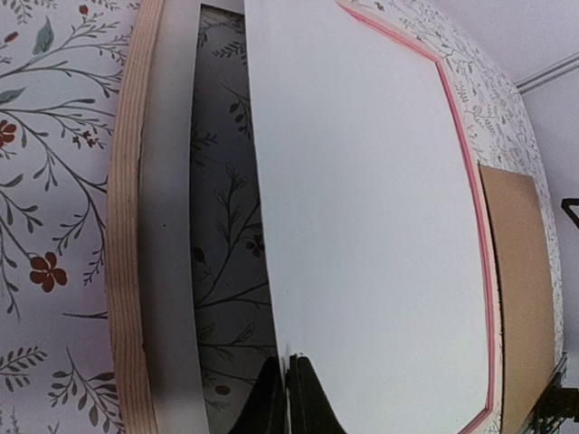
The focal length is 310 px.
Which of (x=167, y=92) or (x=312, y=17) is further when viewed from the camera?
(x=312, y=17)

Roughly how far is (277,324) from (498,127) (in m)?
0.493

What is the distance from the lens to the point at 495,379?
251 mm

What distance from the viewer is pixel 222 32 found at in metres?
0.186

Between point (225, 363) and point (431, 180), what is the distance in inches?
8.79

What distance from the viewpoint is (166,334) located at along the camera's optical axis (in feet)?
0.414

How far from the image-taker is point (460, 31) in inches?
18.70

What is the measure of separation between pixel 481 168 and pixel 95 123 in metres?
0.392

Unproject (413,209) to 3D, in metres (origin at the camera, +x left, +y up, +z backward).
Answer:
(-0.102, 0.003, -0.233)

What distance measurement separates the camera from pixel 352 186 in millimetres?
204

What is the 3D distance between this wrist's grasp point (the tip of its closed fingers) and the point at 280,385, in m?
0.020

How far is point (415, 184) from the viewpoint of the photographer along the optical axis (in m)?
0.241

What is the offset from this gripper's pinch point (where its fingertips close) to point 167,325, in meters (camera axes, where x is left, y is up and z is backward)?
(0.055, 0.000, -0.034)

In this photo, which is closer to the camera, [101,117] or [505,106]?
[101,117]

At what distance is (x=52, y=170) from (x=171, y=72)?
0.283ft

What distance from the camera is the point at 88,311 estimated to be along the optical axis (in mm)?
116

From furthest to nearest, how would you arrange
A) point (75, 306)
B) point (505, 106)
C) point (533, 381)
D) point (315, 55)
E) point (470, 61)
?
point (505, 106), point (470, 61), point (533, 381), point (315, 55), point (75, 306)

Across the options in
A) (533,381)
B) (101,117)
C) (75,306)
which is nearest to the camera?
(75,306)

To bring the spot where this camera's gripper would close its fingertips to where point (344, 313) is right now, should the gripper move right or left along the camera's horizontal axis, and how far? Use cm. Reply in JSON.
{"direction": "right", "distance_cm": 3.5}

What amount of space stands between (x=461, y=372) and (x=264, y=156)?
25.7cm

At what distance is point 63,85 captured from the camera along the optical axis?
128 millimetres

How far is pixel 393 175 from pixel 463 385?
210mm

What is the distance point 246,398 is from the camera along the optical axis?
0.142m

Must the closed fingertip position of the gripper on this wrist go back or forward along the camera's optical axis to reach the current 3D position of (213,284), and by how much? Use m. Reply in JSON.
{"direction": "forward", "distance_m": 0.056}

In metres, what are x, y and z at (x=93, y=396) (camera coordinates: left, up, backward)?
(0.090, -0.086, -0.106)

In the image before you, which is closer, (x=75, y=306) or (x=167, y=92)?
(x=75, y=306)

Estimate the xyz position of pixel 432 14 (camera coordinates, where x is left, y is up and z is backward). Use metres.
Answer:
(-0.249, 0.337, -0.411)
